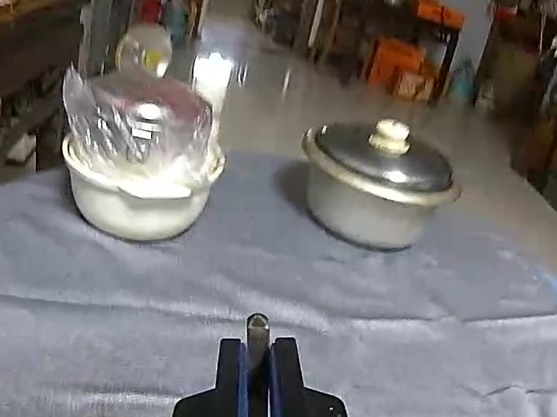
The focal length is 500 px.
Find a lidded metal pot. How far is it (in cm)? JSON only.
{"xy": [377, 187], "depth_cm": 57.4}
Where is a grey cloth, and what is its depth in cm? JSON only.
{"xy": [169, 358], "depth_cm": 41.1}
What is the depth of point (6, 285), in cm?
43.5
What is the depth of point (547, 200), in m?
2.799
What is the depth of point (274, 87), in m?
3.485
